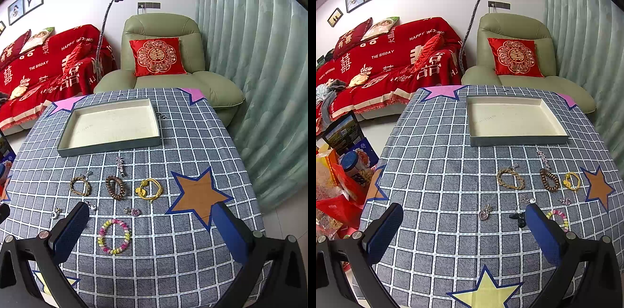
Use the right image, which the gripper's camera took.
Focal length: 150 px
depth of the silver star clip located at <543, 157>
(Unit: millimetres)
338
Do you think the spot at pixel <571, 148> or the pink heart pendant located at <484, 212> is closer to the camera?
pink heart pendant located at <484, 212>
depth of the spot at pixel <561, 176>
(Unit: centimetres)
30.7
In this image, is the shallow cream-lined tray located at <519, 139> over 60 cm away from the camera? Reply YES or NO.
NO
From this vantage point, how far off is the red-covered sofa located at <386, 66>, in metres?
1.222
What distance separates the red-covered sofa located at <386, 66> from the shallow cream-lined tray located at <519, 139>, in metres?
1.661
